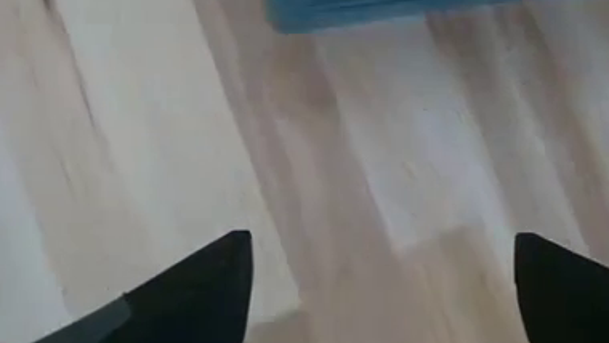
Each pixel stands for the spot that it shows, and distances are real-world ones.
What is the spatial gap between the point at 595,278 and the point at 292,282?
0.142 meters

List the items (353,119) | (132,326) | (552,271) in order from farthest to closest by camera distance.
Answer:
1. (353,119)
2. (552,271)
3. (132,326)

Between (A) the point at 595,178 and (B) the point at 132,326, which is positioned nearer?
(B) the point at 132,326

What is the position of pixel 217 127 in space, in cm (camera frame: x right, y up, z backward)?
(-3.4, 1.8, -21.2)

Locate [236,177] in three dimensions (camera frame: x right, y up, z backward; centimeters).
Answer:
(-2.7, -0.2, -21.1)

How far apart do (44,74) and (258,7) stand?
0.088 metres

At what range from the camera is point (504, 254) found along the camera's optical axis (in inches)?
8.78

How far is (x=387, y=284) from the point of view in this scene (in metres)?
0.215

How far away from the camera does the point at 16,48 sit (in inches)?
8.03

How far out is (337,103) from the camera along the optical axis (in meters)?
0.221

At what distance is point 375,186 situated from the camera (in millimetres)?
219

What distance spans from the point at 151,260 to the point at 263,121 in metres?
0.070

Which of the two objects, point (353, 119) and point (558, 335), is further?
point (353, 119)

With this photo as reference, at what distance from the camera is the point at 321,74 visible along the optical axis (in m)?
0.222

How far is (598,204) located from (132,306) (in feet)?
0.739

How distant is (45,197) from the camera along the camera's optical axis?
0.656ft

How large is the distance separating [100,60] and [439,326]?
0.174 meters

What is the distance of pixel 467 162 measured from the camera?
0.741 ft

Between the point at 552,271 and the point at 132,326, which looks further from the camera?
the point at 552,271

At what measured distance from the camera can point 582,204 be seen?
231 millimetres

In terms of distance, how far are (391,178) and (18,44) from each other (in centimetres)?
15.5

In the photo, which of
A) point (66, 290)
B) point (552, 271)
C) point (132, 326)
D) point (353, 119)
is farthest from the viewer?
point (353, 119)

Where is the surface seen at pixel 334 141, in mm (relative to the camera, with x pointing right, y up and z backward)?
(13, 12, -219)
